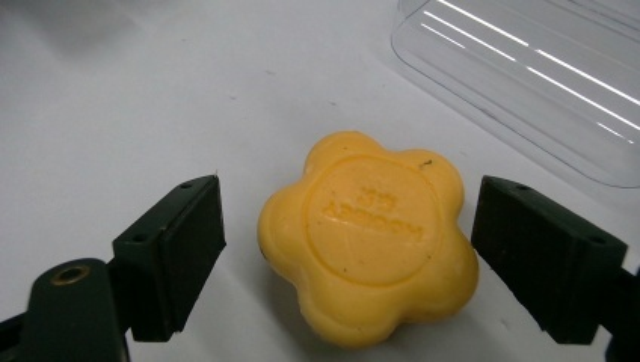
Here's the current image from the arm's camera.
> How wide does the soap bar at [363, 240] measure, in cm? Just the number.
5.9
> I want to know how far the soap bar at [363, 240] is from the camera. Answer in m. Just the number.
0.087
